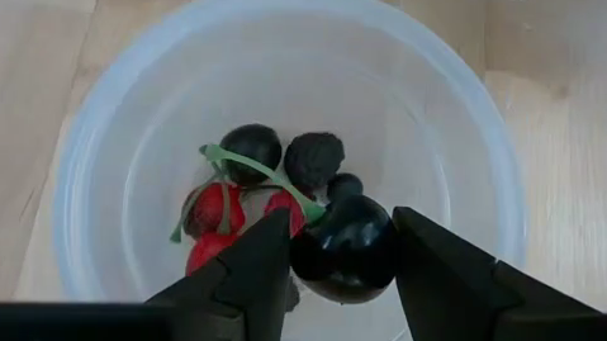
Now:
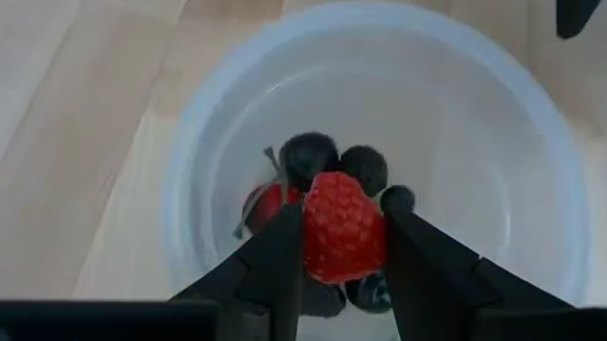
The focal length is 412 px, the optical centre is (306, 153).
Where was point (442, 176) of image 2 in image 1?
[394, 157]
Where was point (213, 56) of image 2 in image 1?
[137, 46]
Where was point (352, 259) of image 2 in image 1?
moved
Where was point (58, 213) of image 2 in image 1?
out of view
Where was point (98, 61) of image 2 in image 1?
[6, 63]
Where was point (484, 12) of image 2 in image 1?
out of view
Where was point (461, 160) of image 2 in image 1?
[414, 137]
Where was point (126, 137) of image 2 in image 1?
[47, 147]
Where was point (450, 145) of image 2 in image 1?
[402, 122]
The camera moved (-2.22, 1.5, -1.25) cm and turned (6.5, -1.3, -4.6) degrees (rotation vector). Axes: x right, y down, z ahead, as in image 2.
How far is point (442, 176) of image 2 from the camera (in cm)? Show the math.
Same point in image 1: (394, 157)
Lens distortion: small
Without the rotation = (394, 157) rotated by (-6.5, 1.3, 4.6) degrees = (402, 212)
Shift in x = 402 − 442 = -40 px
Pixels from centre = 402 − 306 = 96 px
Depth = (focal length × move right − pixels from centre × move ahead) / shift = (412 × (-2.22) − 96 × (-1.25)) / (-40) = (-914.64 − (-120)) / (-40) = -794.64 / (-40) = 19.9 cm
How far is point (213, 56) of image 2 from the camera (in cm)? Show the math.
Same point in image 1: (137, 46)
Lens distortion: small
Without the rotation = (137, 46) rotated by (-6.5, 1.3, 4.6) degrees = (159, 83)
Shift in x = 159 − 213 = -54 px
Pixels from centre = 159 − 306 = -147 px
Depth = (focal length × move right − pixels from centre × move ahead) / shift = (412 × (-2.22) − (-147) × (-1.25)) / (-54) = (-914.64 − 183.75) / (-54) = -1098.39 / (-54) = 20.3 cm
